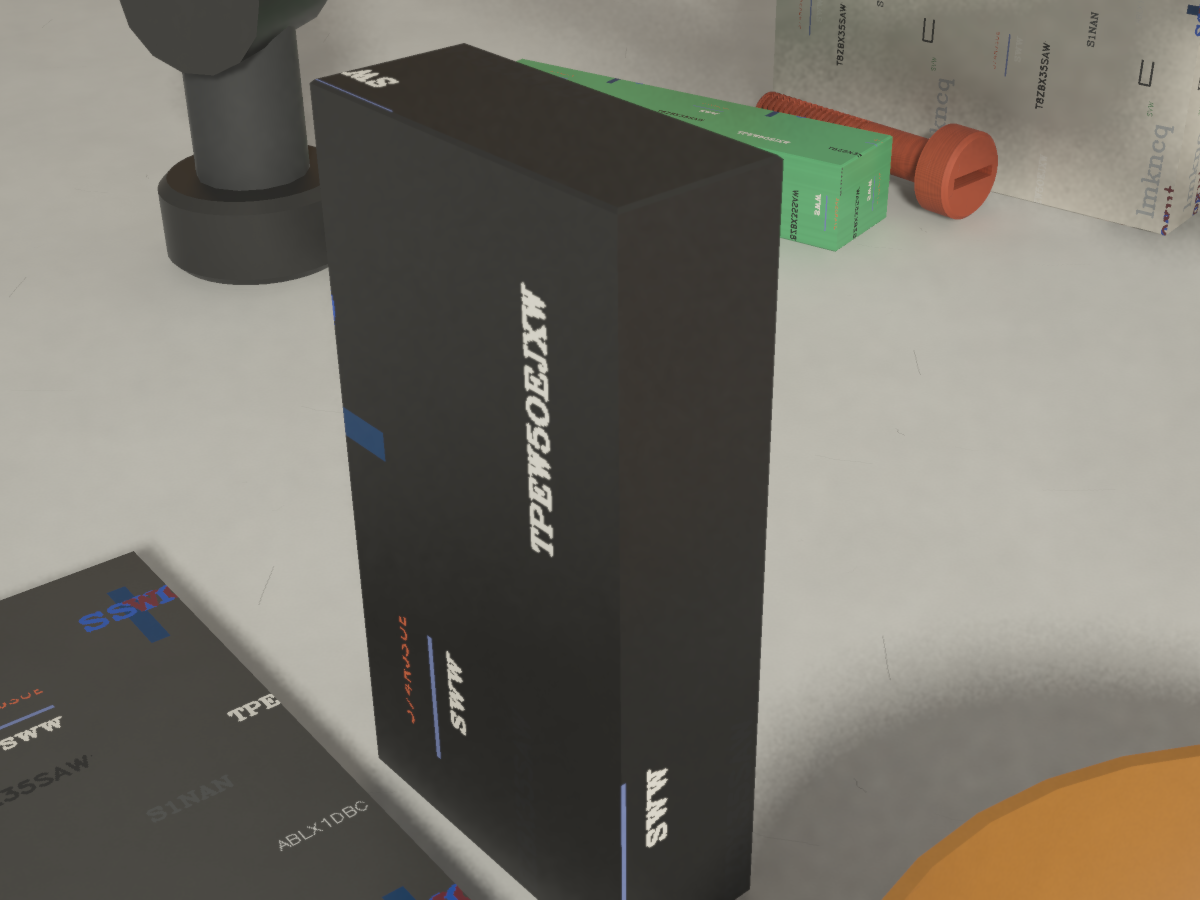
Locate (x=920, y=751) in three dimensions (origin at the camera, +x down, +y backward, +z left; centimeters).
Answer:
(7.4, -40.7, -7.9)

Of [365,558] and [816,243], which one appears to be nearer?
[365,558]

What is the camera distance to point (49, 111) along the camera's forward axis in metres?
0.842

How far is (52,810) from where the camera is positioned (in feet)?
1.212

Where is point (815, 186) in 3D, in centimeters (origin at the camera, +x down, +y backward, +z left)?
(-10.6, -66.7, -8.7)

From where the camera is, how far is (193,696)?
1.325 ft

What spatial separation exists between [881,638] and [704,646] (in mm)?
140

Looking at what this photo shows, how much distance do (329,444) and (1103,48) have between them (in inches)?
14.08

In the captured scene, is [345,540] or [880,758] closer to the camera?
[880,758]

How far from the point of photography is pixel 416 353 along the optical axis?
0.325 meters

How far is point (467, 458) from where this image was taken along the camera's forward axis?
32.3cm

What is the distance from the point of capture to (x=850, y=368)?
0.585 meters

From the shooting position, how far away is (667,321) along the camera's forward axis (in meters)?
0.278

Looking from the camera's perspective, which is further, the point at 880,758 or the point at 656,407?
the point at 880,758

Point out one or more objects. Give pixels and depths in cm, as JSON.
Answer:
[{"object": "bolt", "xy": [933, 164], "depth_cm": 68.5}]

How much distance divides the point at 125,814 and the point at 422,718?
0.069 meters

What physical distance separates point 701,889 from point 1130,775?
0.098 metres

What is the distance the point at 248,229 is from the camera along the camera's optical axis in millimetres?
638
